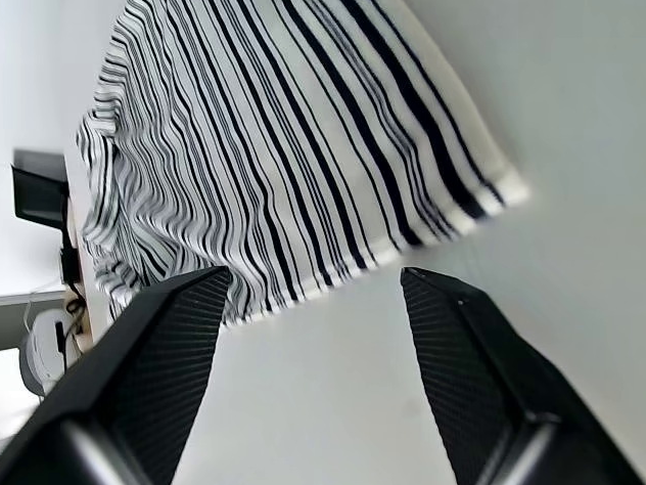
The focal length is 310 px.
Depth reading at pixel (254,165)?

0.172 meters

Between pixel (254,165) and pixel (468,255), what's the distance?

0.122 meters

How much larger is the depth of pixel (259,189) than that of pixel (468,255)?

0.073 meters

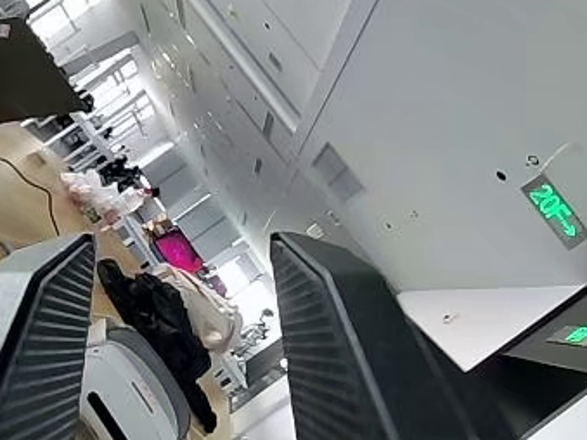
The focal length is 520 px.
Depth reading at pixel (361,269)?

0.080 meters

Between pixel (52,381) and pixel (85,260), what's the distance?

0.026 meters

How much larger is the depth of pixel (16,87) than that of pixel (85,260)?

0.705 meters

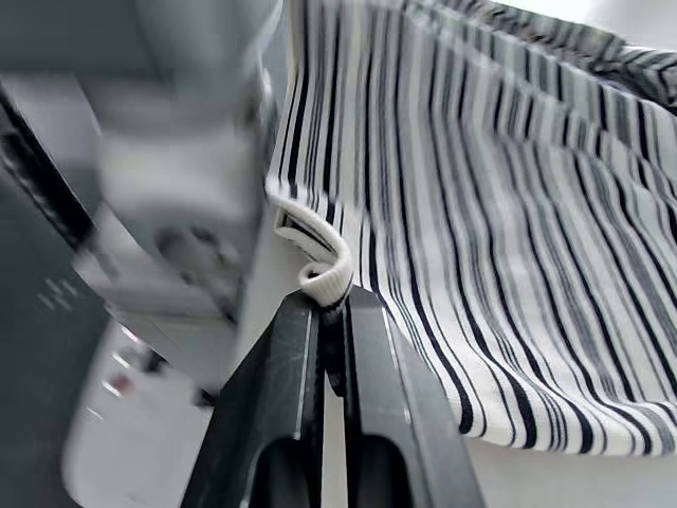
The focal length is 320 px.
Depth reading at pixel (633,198)?

0.189 meters

Between pixel (633,198) and pixel (526,127), what's the distance?

0.076 meters

How much larger is the depth of pixel (526,127) than that of pixel (460,271)?

0.045 meters

